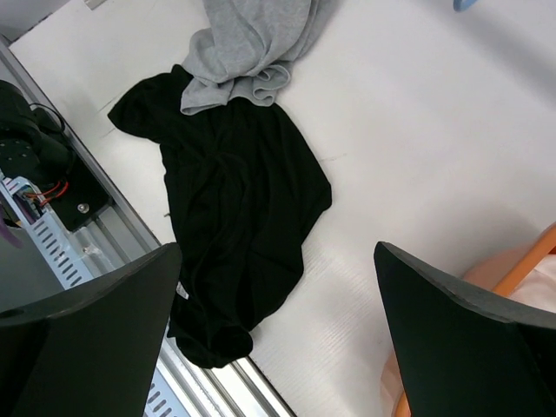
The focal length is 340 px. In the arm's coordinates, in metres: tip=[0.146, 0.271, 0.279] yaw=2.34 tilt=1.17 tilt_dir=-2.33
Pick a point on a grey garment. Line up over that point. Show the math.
Grey garment: at (241, 56)
Spot straight below the gripper: (300, 289)
Offset right in the image ≈ -0.067 m
Offset up in the image ≈ 0.285 m
Image right, in the arm's axes = (cos(yaw), sin(yaw)) = (cos(2.34), sin(2.34)) = (-0.696, 0.718)
Image up, in the arm's axes = (-sin(yaw), cos(yaw)) = (-0.718, -0.696)
Move = offset right * image right + offset up * image up = -0.067 * (-0.696, 0.718) + 0.285 * (-0.718, -0.696) = (-0.158, -0.246) m
Goal = tip + move = (0.146, 0.271) + (-0.158, -0.246) = (-0.012, 0.025) m
Distance to move = sqrt((-0.158)^2 + (-0.246)^2) = 0.292 m
Lined up already (within 0.02 m)? 0.292 >= 0.02, so no
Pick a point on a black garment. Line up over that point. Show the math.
Black garment: at (248, 186)
Spot straight below the gripper: (300, 289)
Offset right in the image ≈ -0.056 m
Offset up in the image ≈ 0.112 m
Image right, in the arm's axes = (cos(yaw), sin(yaw)) = (cos(2.34), sin(2.34)) = (-0.696, 0.718)
Image up, in the arm's axes = (-sin(yaw), cos(yaw)) = (-0.718, -0.696)
Move = offset right * image right + offset up * image up = -0.056 * (-0.696, 0.718) + 0.112 * (-0.718, -0.696) = (-0.041, -0.118) m
Goal = tip + move = (0.146, 0.271) + (-0.041, -0.118) = (0.105, 0.153) m
Distance to move = sqrt((-0.041)^2 + (-0.118)^2) = 0.125 m
Lined up already (within 0.02 m)? 0.125 >= 0.02, so no
